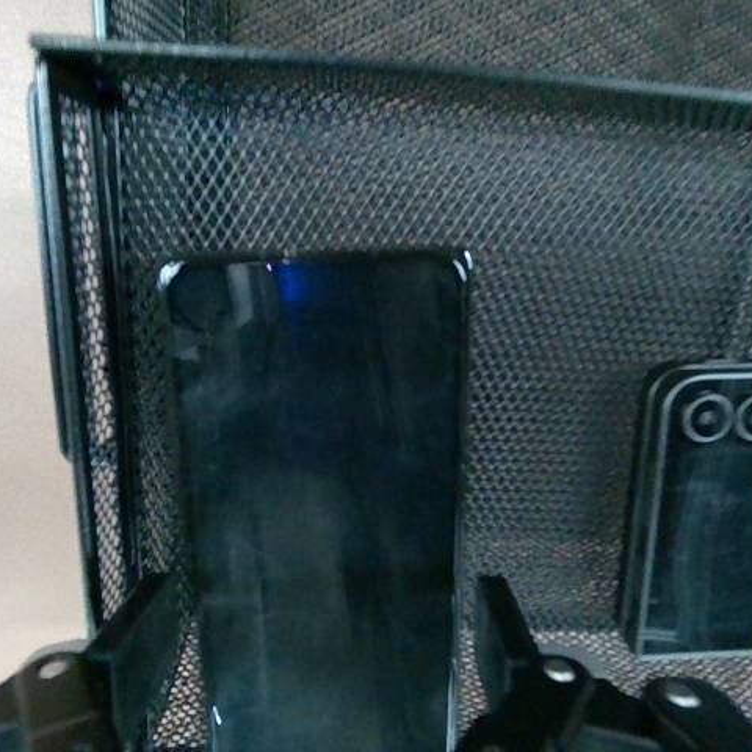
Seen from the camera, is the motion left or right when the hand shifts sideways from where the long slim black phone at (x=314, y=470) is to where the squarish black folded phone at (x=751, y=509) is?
right

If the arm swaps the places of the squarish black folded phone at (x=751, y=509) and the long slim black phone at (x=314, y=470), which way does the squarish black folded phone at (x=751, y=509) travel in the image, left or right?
left

